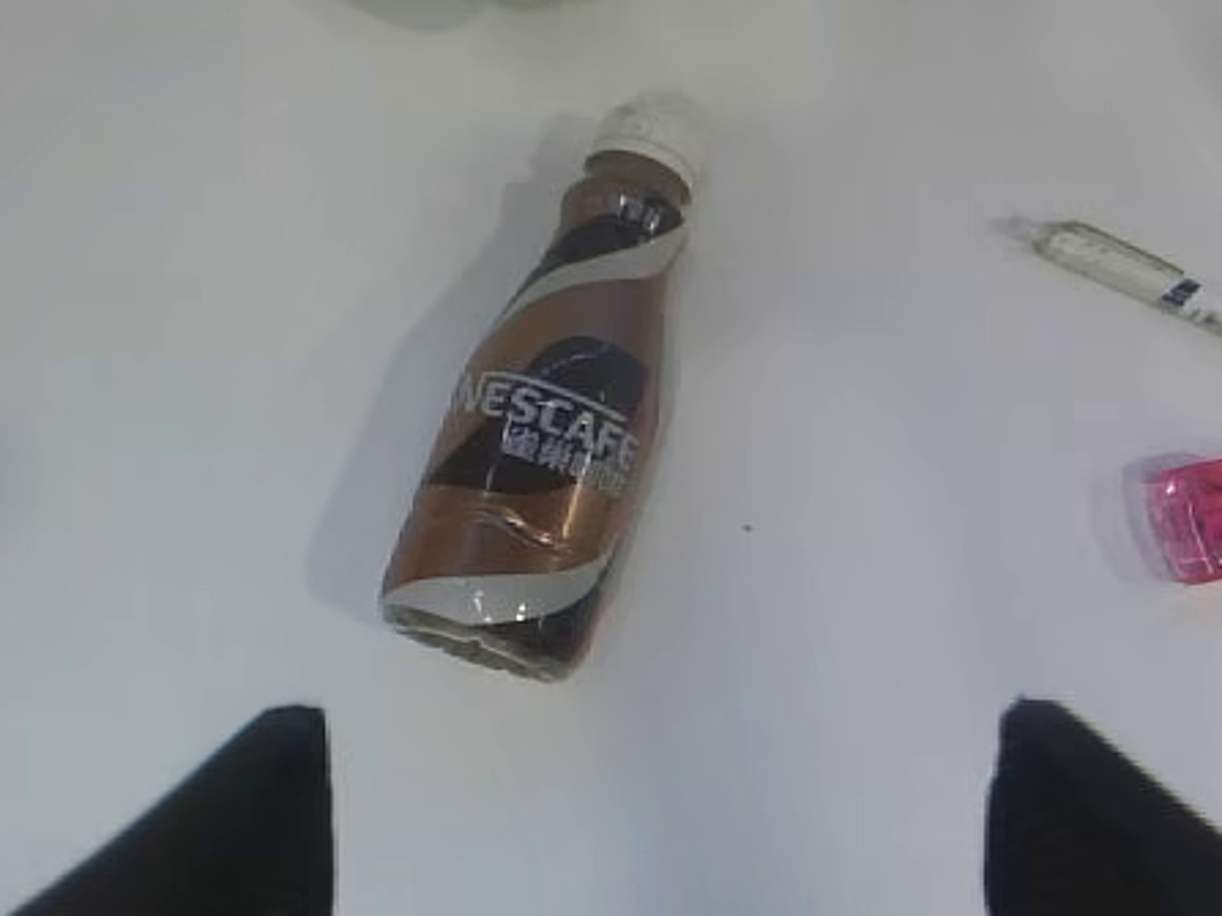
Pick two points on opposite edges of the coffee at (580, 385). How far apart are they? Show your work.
Physical span ≈ 5.4 cm
Endpoints: (476, 347), (661, 416)
Span in the image = √((661 - 476)² + (416 - 347)²) = 197 px
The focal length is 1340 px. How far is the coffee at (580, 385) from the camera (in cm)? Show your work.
Depth = focal length · physical span / span in the image = 1340 · 5.4 / 197 = 36.7 cm
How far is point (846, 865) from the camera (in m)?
0.40
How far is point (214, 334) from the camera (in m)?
0.40
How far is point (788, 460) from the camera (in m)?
0.42
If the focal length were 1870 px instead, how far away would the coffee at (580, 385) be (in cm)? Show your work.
Depth = focal length · physical span / span in the image = 1870 · 5.4 / 197 = 51.3 cm
